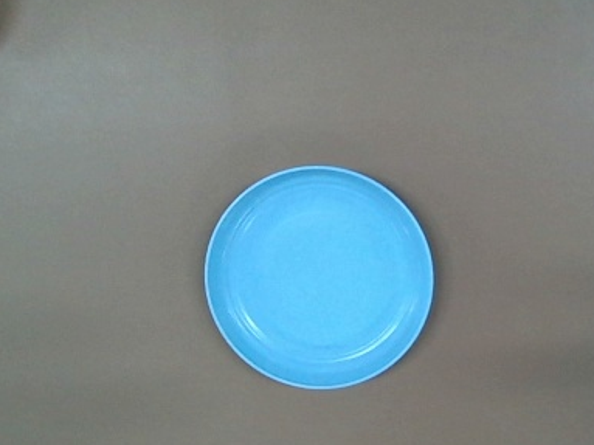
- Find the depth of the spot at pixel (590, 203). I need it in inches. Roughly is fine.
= 20
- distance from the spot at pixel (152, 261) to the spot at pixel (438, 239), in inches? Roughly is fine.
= 10
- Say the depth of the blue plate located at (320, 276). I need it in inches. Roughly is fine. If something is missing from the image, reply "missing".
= 21
